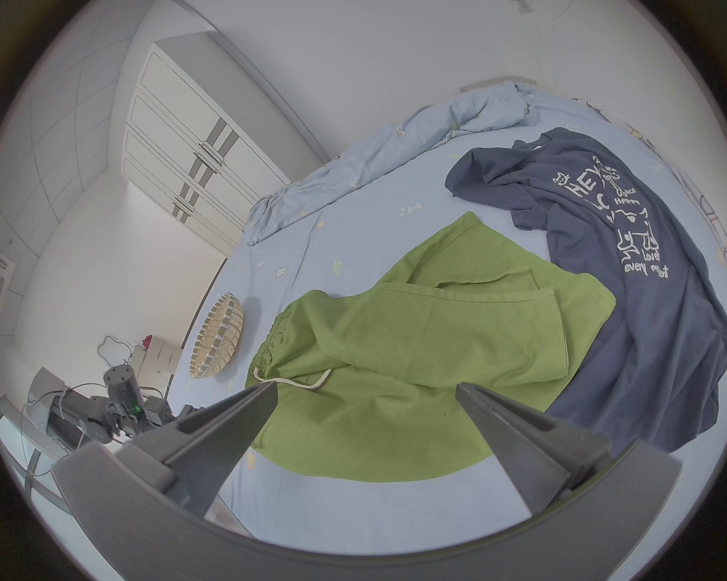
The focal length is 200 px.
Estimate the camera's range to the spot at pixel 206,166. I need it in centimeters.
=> 104.7 cm
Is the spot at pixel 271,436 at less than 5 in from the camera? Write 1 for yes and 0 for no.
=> 0
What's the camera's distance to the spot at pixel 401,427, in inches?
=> 6.9 in
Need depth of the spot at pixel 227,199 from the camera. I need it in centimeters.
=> 132.3 cm
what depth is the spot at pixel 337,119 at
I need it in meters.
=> 1.155 m
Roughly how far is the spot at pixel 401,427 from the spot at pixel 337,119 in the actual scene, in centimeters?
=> 173.1 cm
